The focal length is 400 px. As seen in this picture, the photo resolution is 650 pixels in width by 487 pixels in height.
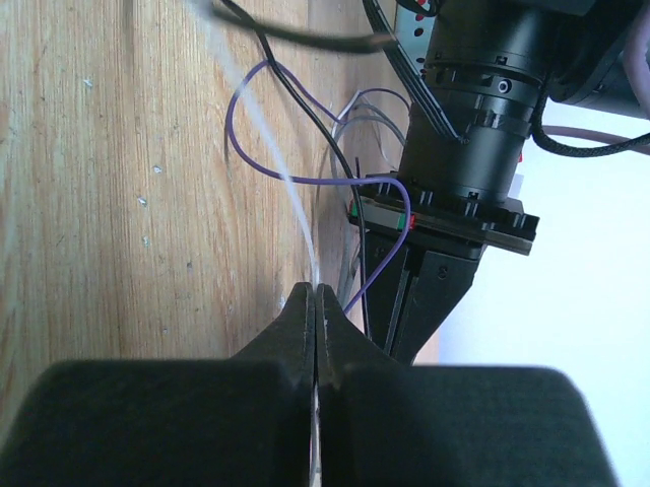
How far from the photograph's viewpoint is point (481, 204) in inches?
6.97

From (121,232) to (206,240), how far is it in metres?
0.034

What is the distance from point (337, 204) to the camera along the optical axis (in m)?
0.242

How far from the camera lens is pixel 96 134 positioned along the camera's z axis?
10.0cm

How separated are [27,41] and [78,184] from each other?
3.2cm

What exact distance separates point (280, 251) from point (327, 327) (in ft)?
0.292

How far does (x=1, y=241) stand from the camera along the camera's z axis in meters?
0.082

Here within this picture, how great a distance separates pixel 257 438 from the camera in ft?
0.108

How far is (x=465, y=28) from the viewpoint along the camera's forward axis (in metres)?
0.176

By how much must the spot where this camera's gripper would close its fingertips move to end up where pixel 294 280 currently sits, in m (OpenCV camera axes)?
(-0.011, -0.001, 0.047)

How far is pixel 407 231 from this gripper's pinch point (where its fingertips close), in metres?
0.056

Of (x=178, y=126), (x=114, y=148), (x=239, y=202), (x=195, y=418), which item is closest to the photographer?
(x=195, y=418)

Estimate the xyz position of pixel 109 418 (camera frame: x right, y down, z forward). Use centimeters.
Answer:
(-1.7, 1.3, 3.0)

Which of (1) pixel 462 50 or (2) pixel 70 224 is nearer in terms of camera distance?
(2) pixel 70 224

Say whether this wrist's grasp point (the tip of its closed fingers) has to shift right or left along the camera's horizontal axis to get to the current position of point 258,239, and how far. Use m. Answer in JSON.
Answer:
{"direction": "left", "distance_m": 0.023}

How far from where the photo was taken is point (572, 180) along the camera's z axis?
0.553 metres

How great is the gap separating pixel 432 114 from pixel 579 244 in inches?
19.41

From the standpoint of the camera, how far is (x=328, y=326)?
100 millimetres

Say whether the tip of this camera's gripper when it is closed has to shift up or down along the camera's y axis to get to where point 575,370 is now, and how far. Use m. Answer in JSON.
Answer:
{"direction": "down", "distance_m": 0.161}

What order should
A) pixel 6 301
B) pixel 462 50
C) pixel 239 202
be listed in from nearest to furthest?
pixel 6 301 → pixel 239 202 → pixel 462 50

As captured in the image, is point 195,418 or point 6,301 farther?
point 6,301

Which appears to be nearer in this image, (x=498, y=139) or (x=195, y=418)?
(x=195, y=418)

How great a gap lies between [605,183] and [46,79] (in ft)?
2.067

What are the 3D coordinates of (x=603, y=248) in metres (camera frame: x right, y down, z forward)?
(0.379, 0.003, 0.542)

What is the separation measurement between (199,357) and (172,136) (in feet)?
0.247

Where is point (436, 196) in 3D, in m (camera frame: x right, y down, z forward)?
(0.050, -0.023, 0.185)

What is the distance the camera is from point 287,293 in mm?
191
